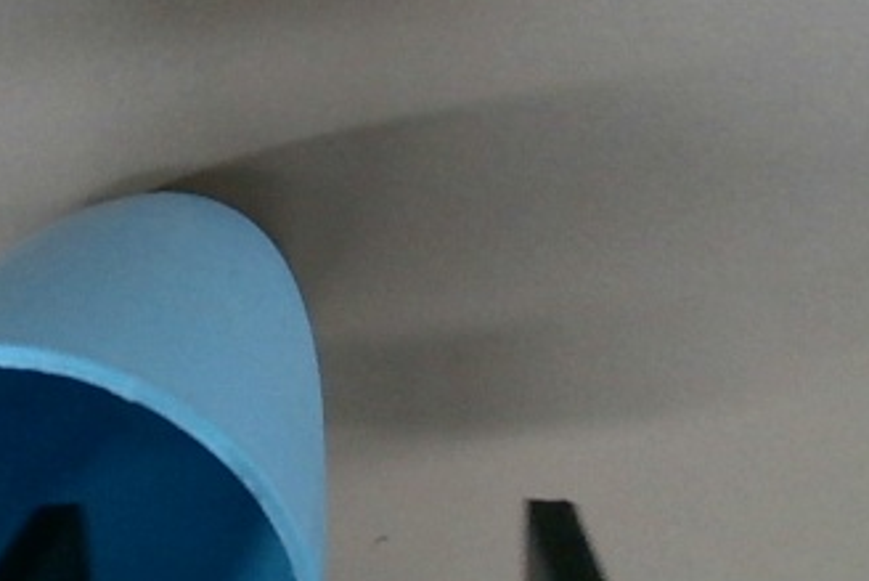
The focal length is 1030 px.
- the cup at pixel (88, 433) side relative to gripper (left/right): left
